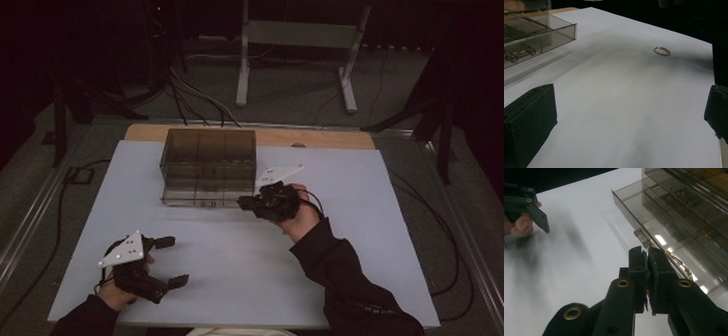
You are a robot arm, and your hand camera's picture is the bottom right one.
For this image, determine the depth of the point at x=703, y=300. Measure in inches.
Maybe 2.3 in.

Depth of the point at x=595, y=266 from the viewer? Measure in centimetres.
Around 26.1 cm.

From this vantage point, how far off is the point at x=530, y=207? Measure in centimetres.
About 21.2 cm from the camera.

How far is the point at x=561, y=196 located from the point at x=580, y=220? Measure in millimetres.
Straight line: 113 mm.

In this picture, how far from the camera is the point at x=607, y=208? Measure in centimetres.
34.3 cm from the camera.

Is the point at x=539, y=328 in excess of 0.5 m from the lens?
no

